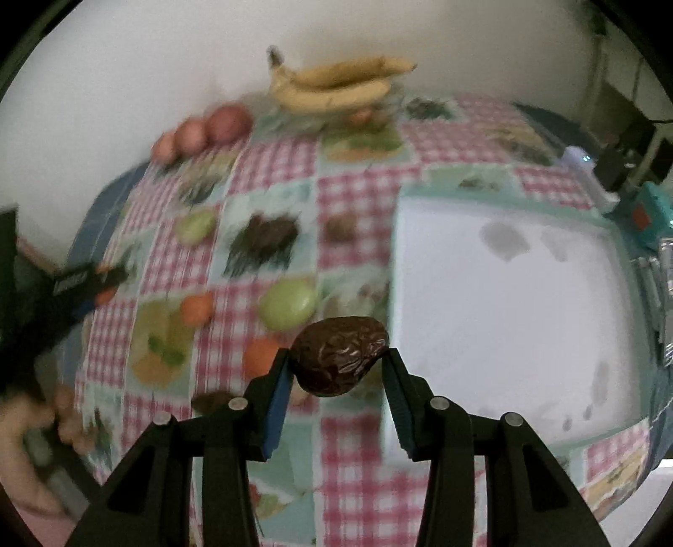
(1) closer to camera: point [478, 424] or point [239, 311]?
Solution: point [478, 424]
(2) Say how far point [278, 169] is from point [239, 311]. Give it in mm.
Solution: 194 mm
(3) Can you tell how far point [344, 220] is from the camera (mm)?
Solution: 257 mm
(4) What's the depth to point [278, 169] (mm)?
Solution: 308 mm
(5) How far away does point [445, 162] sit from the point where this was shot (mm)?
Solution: 264 mm
